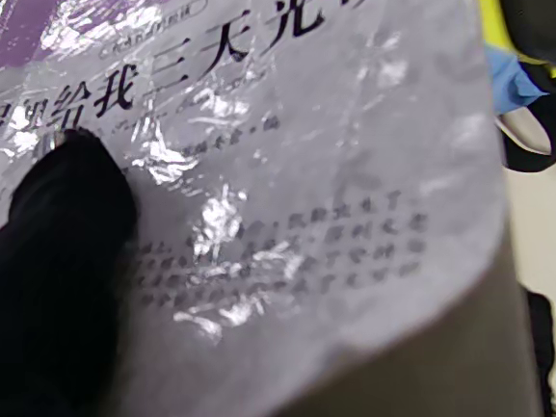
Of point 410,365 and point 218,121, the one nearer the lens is point 410,365.
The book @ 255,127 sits 4 inches from the camera.
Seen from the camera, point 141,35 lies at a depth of 5 inches.
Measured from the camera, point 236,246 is 3 inches away.
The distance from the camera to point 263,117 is 4 inches.
